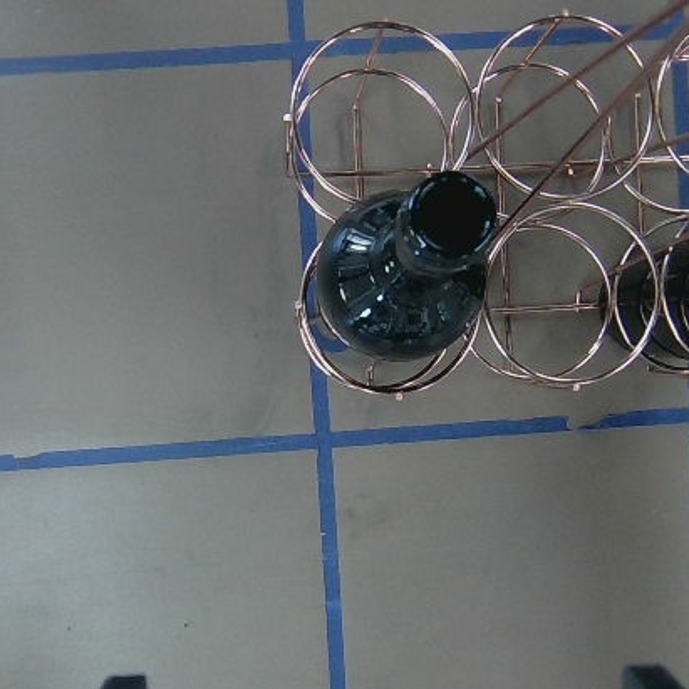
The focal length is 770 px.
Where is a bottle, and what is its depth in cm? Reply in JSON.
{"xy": [436, 235], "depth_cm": 22.5}
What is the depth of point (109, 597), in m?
0.480
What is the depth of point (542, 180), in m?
0.466
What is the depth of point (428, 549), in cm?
48.5
